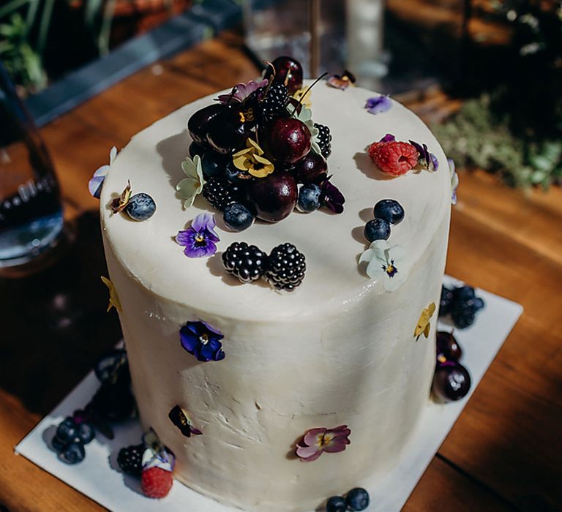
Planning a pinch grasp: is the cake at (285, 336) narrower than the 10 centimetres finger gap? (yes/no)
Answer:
No.
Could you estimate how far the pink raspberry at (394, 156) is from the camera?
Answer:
60.5 centimetres.
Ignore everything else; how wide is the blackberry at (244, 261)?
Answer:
2.1 centimetres.
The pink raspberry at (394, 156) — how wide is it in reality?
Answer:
1.8 centimetres.
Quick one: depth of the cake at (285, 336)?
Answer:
56.3 centimetres.
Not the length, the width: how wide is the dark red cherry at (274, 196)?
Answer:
2.6 centimetres.
